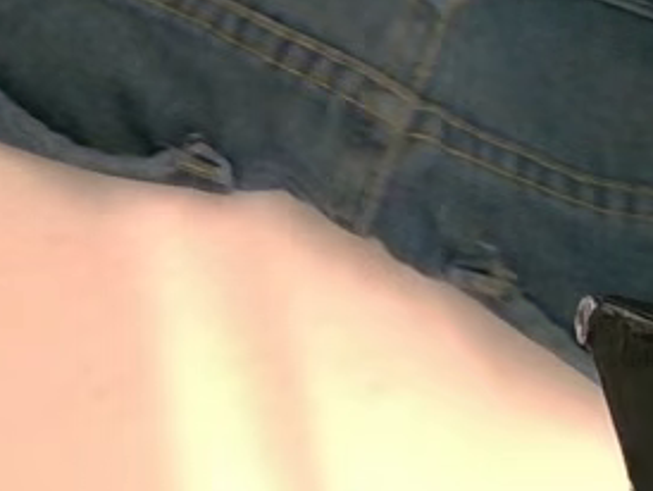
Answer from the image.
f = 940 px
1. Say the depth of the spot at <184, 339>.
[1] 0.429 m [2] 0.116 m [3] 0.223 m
[3]
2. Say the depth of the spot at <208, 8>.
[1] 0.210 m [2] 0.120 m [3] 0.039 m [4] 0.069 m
[1]
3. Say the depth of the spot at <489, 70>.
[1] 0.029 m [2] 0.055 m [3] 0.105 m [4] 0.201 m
[4]
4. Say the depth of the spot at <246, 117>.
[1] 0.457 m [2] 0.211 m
[2]
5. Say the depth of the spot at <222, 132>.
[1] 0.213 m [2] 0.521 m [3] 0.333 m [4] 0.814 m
[1]
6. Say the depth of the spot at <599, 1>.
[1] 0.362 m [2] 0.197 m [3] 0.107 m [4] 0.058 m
[2]
